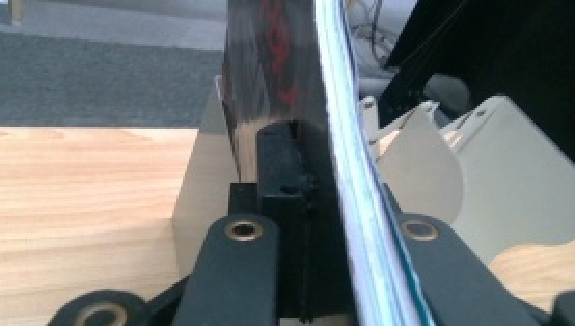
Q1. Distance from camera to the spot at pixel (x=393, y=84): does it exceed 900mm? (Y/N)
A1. Y

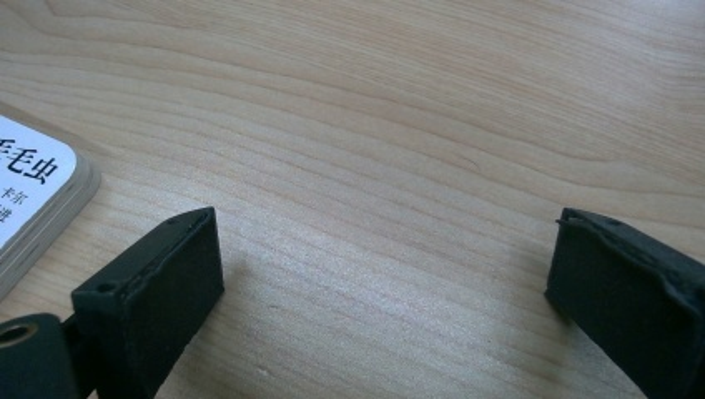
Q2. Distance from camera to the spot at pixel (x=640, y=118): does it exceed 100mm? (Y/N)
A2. Y

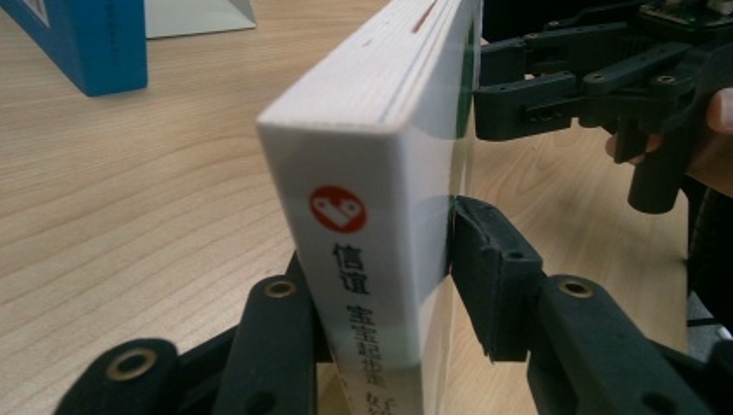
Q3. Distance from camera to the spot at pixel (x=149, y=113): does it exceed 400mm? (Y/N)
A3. N

